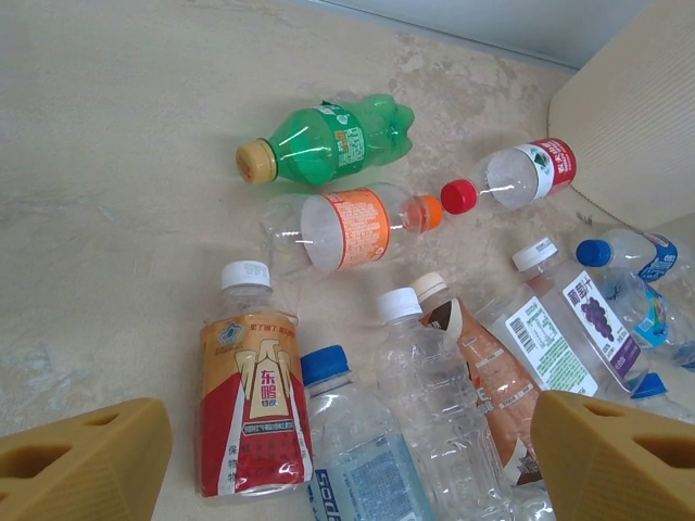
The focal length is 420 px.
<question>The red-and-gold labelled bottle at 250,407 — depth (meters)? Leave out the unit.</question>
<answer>0.215</answer>
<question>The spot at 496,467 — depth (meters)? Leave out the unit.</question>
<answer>0.268</answer>
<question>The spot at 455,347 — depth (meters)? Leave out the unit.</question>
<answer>0.291</answer>
